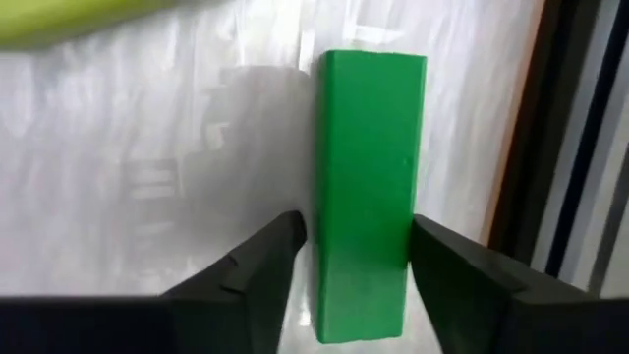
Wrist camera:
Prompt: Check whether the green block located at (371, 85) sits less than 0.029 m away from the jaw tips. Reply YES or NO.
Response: NO.

